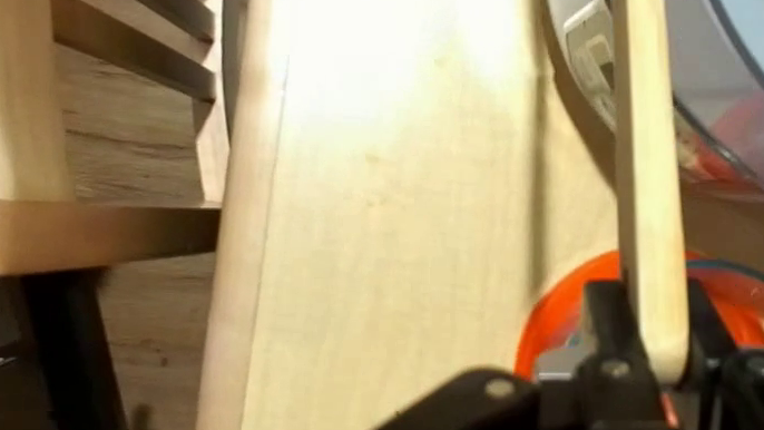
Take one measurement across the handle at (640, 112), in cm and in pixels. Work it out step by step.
Real size ~ 1.1 cm
Opposite edges: (619, 114), (674, 110)
Apparent size = sqrt((674 - 619)**2 + (114 - 110)**2) = 55 px
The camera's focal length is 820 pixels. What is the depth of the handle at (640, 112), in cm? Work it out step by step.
Distance = focal length * real size / apparent size = 820 * 1.1 / 55 = 16.4 cm
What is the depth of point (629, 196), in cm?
16.4
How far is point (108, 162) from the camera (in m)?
1.349
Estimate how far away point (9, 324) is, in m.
1.001
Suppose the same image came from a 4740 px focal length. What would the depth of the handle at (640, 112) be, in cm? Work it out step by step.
Distance = focal length * real size / apparent size = 4740 * 1.1 / 55 = 94.8 cm
